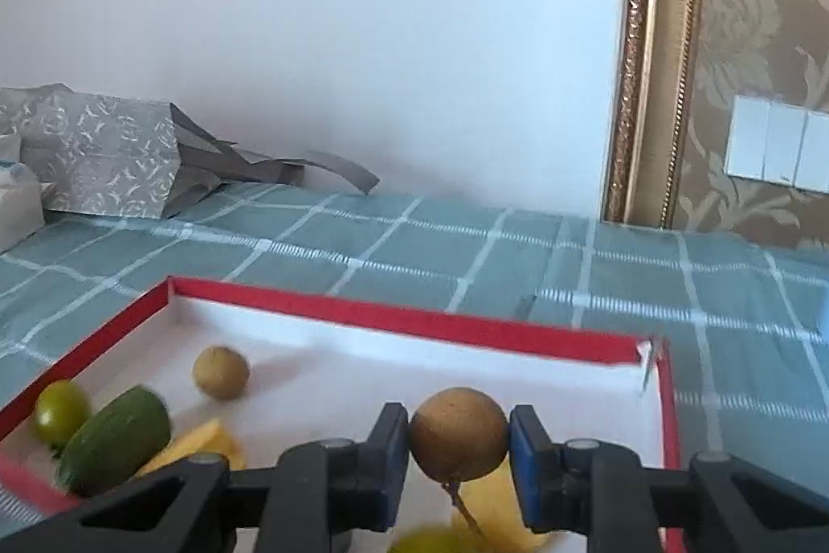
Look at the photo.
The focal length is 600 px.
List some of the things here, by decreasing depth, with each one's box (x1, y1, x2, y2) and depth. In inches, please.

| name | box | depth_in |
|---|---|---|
| white light switch | [725, 96, 771, 179] | 23.5 |
| white light switch | [762, 103, 807, 186] | 22.7 |
| green round fruit | [33, 379, 92, 447] | 9.8 |
| yellow fruit piece | [136, 419, 247, 476] | 9.5 |
| green cucumber | [56, 386, 172, 498] | 9.0 |

